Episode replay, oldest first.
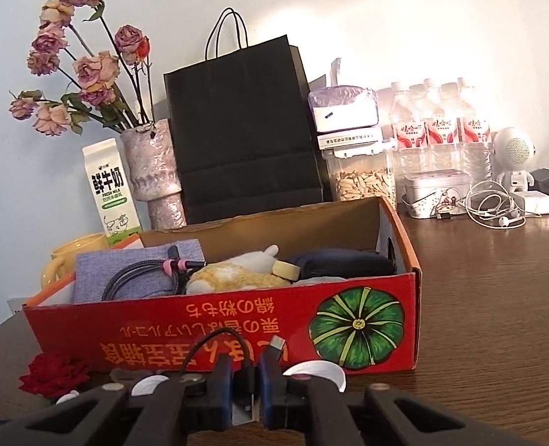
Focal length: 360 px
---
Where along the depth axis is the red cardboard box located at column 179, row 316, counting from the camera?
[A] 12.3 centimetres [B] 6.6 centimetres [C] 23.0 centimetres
[C]
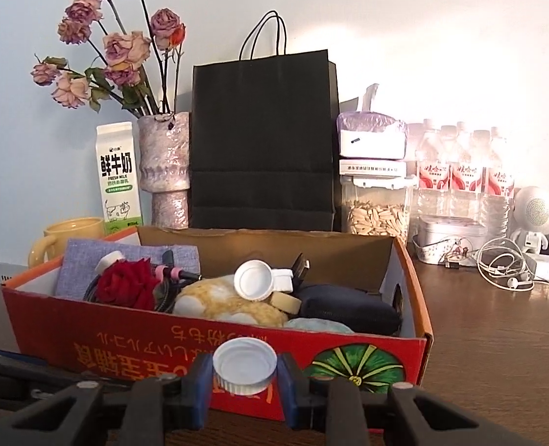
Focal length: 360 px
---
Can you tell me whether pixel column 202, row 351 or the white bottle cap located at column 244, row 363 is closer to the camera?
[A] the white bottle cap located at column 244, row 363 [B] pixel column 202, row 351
[A]
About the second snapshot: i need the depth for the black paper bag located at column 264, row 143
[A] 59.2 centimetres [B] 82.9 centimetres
[A]
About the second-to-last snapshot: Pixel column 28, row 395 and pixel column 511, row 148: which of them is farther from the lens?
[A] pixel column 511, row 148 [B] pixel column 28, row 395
[A]
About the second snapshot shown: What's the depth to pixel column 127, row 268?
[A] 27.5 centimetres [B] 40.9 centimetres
[A]
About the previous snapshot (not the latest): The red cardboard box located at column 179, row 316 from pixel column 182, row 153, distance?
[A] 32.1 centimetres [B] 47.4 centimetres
[B]
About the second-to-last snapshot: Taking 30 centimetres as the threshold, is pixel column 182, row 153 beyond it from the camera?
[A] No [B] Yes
[B]
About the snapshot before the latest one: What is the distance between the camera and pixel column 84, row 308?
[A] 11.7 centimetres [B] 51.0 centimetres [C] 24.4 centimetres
[C]
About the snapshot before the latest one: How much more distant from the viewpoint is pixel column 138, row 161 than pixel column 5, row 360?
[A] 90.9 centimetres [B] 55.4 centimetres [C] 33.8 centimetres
[C]
